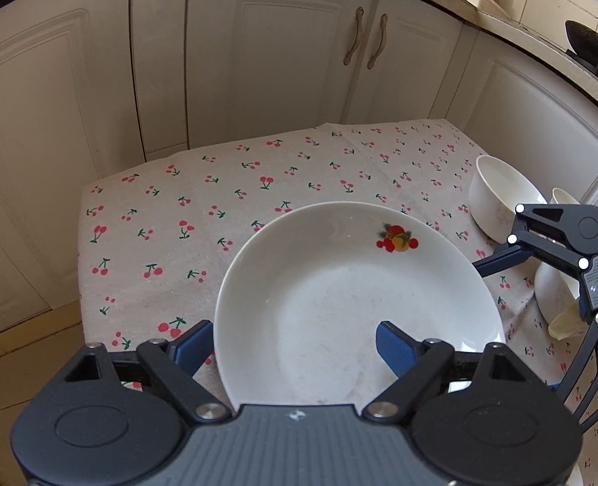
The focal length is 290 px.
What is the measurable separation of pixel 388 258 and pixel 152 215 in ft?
0.609

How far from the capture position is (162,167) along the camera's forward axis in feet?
0.813

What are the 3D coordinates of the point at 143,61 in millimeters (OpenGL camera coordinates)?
(-238, 283, -340)

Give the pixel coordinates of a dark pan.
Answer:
[586, 34]

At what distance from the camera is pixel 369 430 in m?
0.047

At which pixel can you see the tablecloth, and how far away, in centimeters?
(221, 196), 23.5 centimeters

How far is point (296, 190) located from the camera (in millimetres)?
256

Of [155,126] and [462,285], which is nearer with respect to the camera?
[462,285]

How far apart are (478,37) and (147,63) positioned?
33.06 inches

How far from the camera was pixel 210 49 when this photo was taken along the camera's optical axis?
15.34 inches

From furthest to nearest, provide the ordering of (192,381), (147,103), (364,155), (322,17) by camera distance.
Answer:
(322,17) → (147,103) → (364,155) → (192,381)

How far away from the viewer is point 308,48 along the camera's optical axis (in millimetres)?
479

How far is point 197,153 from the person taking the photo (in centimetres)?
26.8

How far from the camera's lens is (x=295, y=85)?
21.08 inches

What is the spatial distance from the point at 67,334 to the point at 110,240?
706mm

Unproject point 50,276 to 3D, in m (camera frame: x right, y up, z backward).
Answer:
(-0.570, -0.069, -0.486)

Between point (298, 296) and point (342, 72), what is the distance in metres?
0.563

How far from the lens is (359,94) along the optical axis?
0.631 meters

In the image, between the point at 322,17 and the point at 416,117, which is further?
the point at 416,117
